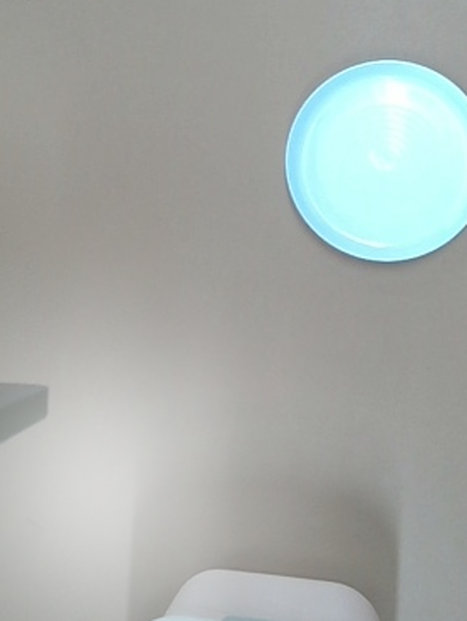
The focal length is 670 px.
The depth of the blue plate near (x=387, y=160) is 23.6 inches.
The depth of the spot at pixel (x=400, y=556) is 25.4 inches.
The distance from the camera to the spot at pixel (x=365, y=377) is 24.9 inches.
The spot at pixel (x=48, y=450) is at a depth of 27.3 inches.
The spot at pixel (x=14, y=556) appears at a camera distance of 28.0 inches.
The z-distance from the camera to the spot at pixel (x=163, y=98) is 25.1 inches.
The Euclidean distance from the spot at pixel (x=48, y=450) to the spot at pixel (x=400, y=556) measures 14.1 inches.
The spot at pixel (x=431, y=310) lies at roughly 24.3 inches from the camera.
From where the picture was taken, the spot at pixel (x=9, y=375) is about 27.3 inches away.
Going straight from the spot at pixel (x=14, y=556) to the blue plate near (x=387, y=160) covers 21.4 inches.
